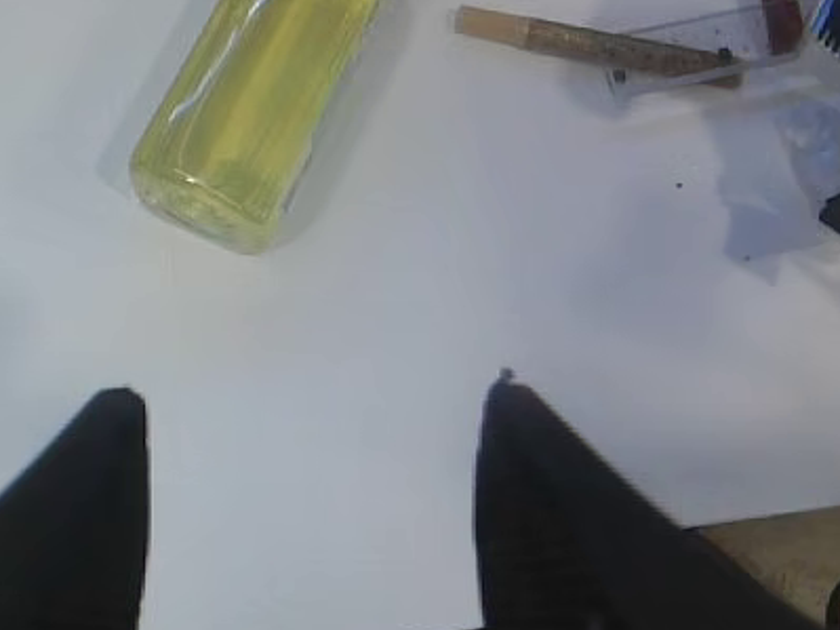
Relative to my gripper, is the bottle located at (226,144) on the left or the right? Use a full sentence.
To bring the tool in line with the bottle located at (226,144), nudge it left.

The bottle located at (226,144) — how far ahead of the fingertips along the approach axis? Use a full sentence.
The gripper's remaining advance to be level with the bottle located at (226,144) is 0.266 meters.

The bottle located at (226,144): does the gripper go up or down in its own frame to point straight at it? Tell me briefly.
Move down.

